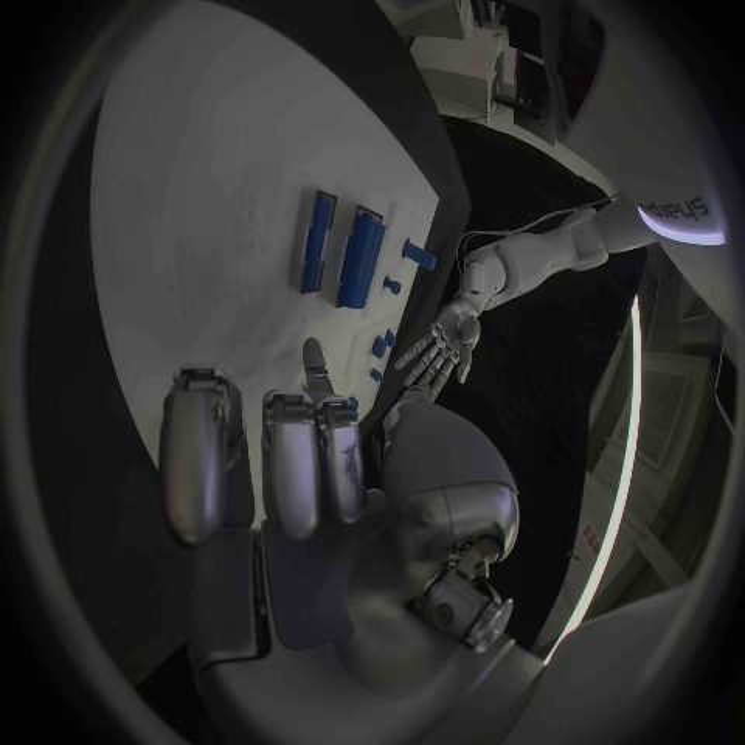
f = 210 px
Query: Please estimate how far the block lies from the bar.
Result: They're about 4.2 cm apart.
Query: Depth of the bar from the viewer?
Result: It's roughly 13.2 cm from the lens.
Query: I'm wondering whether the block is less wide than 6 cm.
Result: Yes.
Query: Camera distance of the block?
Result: Its depth is about 16.0 cm.
